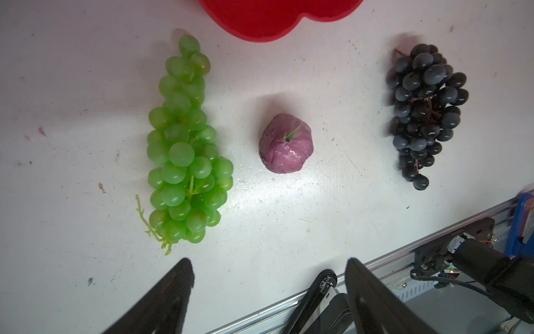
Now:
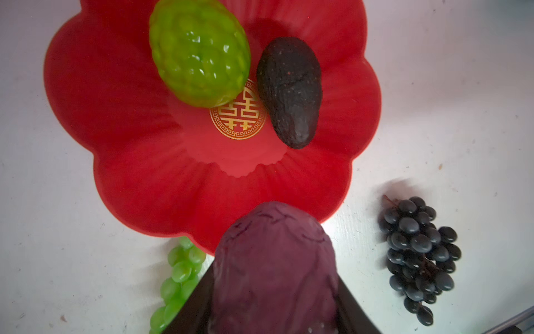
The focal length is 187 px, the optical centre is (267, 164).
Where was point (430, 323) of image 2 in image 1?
[426, 185]
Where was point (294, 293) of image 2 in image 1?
moved
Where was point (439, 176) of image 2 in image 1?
[448, 39]
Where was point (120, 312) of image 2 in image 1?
[110, 135]
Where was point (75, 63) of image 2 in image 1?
out of view
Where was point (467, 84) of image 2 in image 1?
out of view
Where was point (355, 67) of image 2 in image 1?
out of view
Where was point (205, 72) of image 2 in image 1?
out of view
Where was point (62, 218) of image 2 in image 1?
out of view
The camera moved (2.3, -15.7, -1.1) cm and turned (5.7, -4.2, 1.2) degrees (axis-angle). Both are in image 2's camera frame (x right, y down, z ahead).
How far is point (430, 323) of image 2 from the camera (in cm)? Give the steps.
Match in image 1: (426, 185)
Lens distortion: small, but non-square pixels can throw off triangulation
Depth by eye ~ 25.7 cm
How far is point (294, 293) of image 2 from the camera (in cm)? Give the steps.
Match in image 1: it moved, so can't triangulate
Depth by eye ~ 6.1 cm
